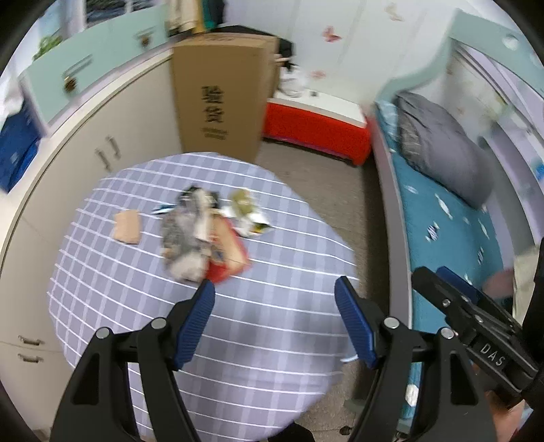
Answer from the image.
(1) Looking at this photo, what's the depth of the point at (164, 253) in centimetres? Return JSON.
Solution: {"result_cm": 30.0}
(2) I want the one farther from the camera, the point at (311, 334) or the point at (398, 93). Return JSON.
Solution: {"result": "point at (398, 93)"}
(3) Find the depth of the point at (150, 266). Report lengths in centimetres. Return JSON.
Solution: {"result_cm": 29.5}
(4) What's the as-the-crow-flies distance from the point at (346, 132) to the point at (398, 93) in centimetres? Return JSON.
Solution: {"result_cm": 57.8}
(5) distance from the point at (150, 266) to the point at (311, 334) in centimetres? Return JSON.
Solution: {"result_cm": 27.7}
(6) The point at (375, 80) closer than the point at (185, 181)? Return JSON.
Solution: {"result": false}
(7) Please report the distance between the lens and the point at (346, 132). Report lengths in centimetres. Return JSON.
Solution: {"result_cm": 124.4}
